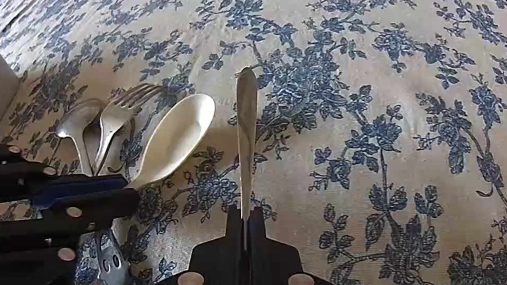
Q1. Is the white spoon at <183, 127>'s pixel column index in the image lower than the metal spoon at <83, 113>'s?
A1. No

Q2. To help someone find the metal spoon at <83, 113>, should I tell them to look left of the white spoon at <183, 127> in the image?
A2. Yes

